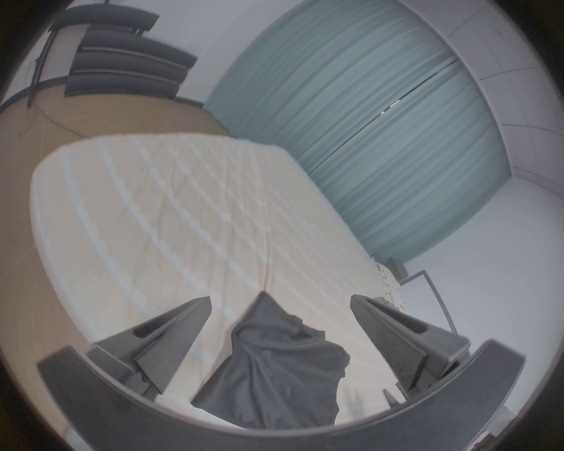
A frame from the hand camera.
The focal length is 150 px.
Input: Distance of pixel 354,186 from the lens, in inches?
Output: 57.3 inches
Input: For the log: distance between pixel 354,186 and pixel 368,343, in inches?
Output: 54.7 inches
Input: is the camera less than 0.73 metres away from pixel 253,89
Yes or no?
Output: no
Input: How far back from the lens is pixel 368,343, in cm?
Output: 46.2 centimetres
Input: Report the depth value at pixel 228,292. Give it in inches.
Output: 9.1 inches
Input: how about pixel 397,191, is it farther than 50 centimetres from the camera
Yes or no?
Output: yes
